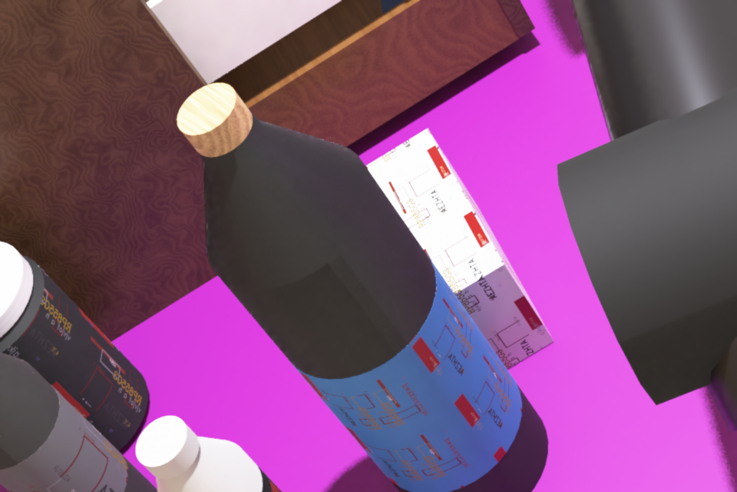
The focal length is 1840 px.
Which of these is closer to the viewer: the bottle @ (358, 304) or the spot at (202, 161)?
The nearer one is the bottle @ (358, 304).
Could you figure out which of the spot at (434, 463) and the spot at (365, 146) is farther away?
That's the spot at (365, 146).
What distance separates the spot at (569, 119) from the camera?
The depth is 116.4 centimetres.
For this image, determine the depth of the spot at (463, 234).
Roughly 103.4 centimetres from the viewpoint.
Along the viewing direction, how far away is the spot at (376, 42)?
Its depth is about 117.2 centimetres.
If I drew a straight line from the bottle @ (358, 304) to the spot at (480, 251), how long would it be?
About 16.9 centimetres apart.
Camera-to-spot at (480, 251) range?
The camera is 102.0 centimetres from the spot at (480, 251).
